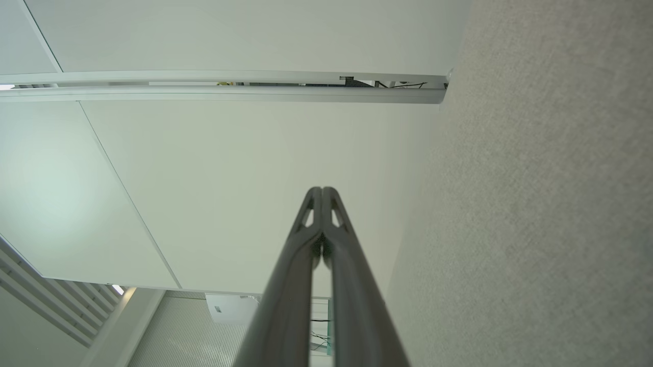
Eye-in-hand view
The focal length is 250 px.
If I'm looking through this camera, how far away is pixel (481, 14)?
about 25.6 cm
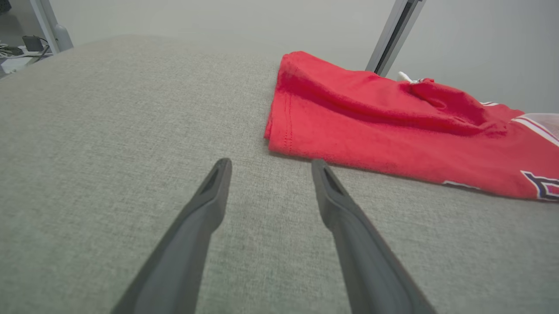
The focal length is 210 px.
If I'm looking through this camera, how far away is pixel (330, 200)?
about 7.9 cm
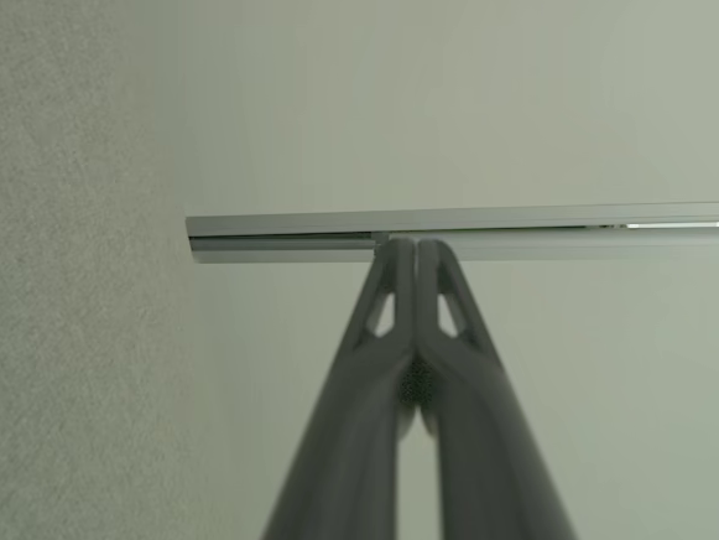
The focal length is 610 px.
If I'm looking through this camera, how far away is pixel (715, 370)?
about 73.6 cm
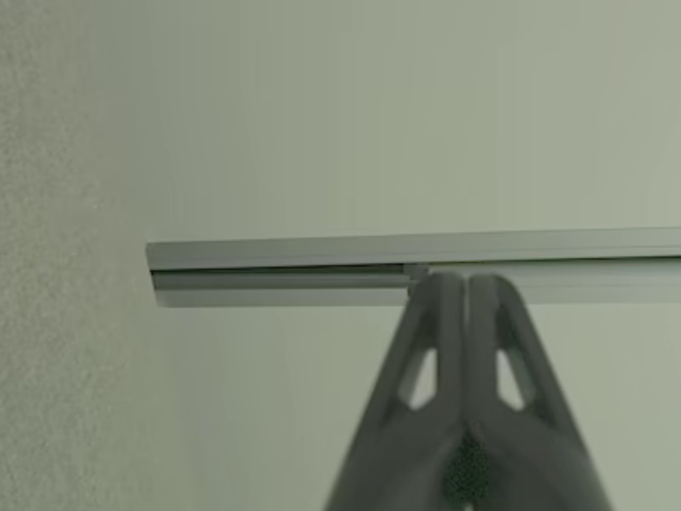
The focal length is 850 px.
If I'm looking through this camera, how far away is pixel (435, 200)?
about 73.6 cm
